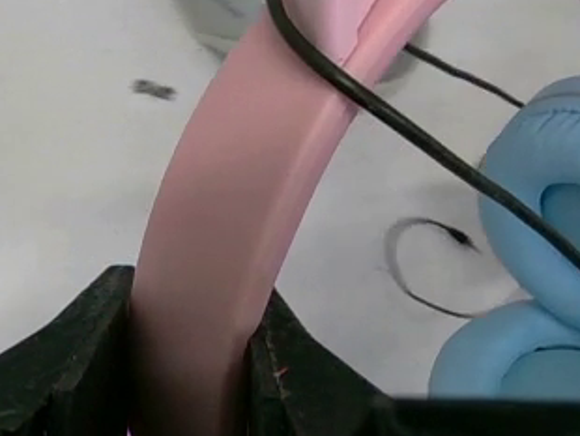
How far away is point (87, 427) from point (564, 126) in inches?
5.88

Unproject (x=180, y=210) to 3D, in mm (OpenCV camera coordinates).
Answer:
(-17, -1, 111)

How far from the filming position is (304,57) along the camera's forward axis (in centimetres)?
10.4

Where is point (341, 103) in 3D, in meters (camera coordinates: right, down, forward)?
(0.007, -0.016, 0.105)

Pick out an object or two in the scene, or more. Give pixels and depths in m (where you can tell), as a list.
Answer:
- thin black cable (442, 152)
- headband (227, 180): 0.107 m

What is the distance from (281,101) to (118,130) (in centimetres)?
40.9

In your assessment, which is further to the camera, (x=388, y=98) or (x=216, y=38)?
(x=388, y=98)

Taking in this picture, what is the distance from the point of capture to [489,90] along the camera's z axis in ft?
2.178

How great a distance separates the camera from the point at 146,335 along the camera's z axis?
0.117 m

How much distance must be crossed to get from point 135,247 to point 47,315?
0.240 ft

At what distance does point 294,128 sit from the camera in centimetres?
10.4

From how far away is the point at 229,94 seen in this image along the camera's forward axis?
0.110m

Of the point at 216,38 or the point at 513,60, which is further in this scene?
the point at 513,60

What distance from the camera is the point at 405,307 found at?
585mm

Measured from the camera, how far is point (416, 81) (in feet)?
2.062

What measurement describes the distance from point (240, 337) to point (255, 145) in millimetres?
28

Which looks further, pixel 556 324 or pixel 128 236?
pixel 128 236

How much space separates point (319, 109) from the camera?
0.104 metres
